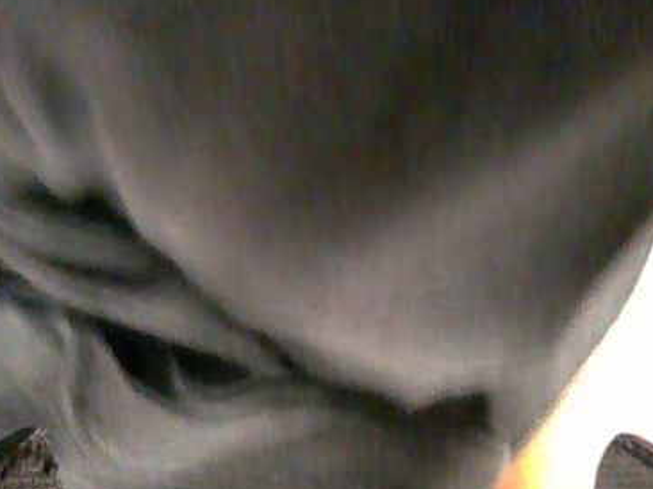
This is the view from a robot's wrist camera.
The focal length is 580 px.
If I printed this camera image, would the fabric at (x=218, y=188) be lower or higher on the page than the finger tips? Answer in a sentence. The fabric at (x=218, y=188) is higher in the camera image.
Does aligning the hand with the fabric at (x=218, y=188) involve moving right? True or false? False.
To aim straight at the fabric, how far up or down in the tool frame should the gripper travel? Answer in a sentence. I'd say 1.3 inches up.
